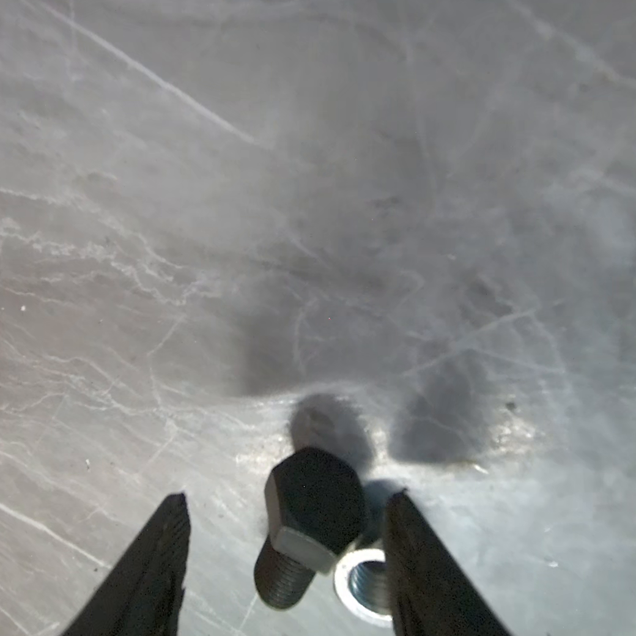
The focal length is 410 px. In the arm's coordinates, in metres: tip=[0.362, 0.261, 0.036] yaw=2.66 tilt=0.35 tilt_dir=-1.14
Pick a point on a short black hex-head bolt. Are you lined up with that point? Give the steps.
Short black hex-head bolt: pixel (317, 512)
Where the gripper would land: (291, 514)
Offset right in the image: about 0.006 m
Offset up in the image: about 0.000 m
Image right, in the arm's axes = (cos(yaw), sin(yaw)) = (cos(2.66), sin(2.66)) = (-0.886, 0.463)
Image up, in the arm's axes = (-sin(yaw), cos(yaw)) = (-0.463, -0.886)
Move = offset right * image right + offset up * image up = 0.006 * (-0.886, 0.463) + 0.000 * (-0.463, -0.886) = (-0.005, 0.003) m
New position = tip + move = (0.362, 0.261) + (-0.005, 0.003) = (0.357, 0.264) m
Distance to move = sqrt((-0.005)^2 + 0.003^2) = 0.006 m
Lined up (within 0.02 m)? 0.006 < 0.02, so yes
